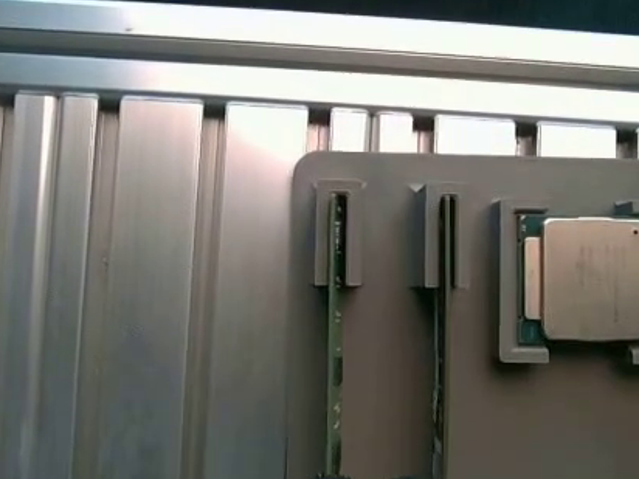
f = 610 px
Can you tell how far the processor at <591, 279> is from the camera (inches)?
about 8.2 inches
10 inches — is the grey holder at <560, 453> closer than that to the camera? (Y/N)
Y
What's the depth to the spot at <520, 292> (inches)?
about 8.3 inches
